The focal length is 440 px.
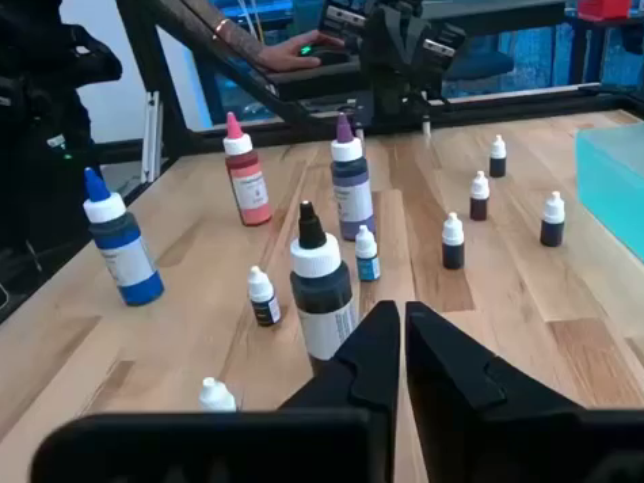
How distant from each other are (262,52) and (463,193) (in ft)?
1.282

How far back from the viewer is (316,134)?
0.726 metres

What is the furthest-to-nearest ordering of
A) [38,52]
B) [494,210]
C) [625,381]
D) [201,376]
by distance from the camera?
[38,52] > [494,210] > [201,376] > [625,381]

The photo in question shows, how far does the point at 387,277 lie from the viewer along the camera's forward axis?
0.363 meters

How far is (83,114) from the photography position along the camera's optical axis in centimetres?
87.5

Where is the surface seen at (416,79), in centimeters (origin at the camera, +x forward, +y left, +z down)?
(57.7, -12.7, -21.6)

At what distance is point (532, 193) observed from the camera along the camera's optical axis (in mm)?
450

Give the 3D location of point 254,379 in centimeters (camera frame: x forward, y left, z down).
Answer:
(29.1, 4.3, 9.0)

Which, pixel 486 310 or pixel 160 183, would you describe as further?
pixel 160 183

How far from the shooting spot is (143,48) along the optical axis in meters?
0.688

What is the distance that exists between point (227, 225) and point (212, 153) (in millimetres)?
284

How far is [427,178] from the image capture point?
524mm

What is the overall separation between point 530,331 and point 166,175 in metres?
0.556

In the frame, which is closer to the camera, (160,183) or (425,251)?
(425,251)

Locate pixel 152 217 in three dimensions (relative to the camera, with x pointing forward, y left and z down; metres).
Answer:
(0.545, 0.201, -0.028)

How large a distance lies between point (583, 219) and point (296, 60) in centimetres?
46.5

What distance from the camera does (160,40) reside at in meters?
0.687

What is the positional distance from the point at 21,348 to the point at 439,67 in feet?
1.750

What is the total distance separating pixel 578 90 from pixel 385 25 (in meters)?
0.417

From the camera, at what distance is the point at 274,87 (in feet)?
2.321

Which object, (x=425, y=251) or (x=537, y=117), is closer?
(x=425, y=251)

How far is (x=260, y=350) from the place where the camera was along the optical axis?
0.314 m

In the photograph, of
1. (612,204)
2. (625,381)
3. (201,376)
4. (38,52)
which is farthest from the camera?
(38,52)
